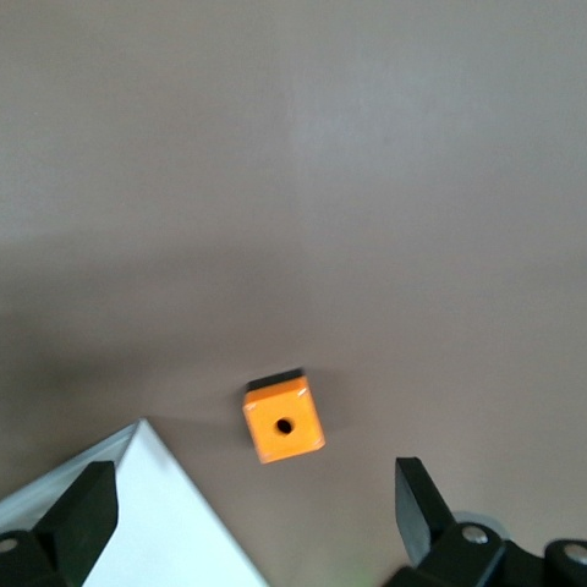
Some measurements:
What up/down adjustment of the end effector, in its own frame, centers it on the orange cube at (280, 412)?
0.113 m down

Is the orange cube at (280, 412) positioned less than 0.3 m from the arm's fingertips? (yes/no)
no

